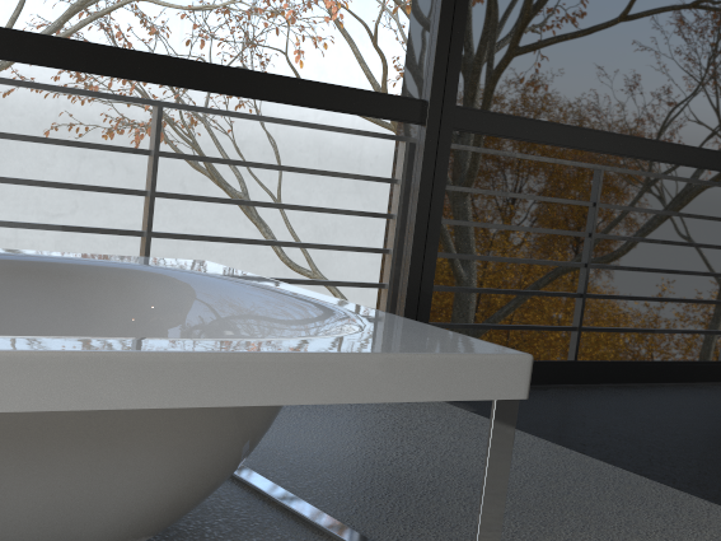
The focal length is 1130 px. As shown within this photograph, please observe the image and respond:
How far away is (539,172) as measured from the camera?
375 centimetres

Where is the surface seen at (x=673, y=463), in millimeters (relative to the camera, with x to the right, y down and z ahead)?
(905, 559, 3216)

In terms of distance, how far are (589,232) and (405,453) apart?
3.03 ft

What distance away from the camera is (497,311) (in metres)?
3.88

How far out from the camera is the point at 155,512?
203 cm

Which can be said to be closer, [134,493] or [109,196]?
[134,493]

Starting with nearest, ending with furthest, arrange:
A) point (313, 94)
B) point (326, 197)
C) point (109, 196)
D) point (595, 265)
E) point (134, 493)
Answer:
point (134, 493) → point (595, 265) → point (313, 94) → point (109, 196) → point (326, 197)

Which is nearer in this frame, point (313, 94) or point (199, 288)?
point (199, 288)

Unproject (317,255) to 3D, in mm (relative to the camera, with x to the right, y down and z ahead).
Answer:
(-225, -78, 5917)

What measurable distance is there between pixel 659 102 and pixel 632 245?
427 millimetres

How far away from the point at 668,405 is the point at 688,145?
75cm

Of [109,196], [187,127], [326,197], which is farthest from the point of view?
[187,127]

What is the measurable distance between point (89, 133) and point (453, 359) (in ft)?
11.7

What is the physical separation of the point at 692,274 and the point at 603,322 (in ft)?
1.21

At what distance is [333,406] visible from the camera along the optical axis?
381cm

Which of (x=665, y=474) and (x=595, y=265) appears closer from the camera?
(x=665, y=474)

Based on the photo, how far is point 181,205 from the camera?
5.44 metres

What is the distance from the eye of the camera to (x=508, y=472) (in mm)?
2039

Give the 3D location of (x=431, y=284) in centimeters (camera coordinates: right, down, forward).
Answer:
(27, 5, 420)

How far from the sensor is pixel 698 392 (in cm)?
315

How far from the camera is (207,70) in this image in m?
3.69

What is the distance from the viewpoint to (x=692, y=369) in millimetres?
3178

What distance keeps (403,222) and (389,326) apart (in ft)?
20.6
